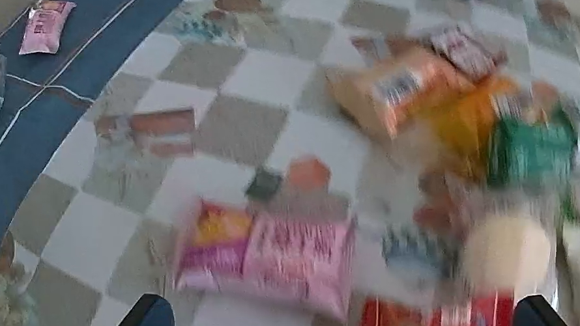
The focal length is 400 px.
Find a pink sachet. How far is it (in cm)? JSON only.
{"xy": [264, 254], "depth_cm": 19.3}
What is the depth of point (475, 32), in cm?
37.0
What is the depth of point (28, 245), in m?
0.215
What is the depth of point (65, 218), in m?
0.230
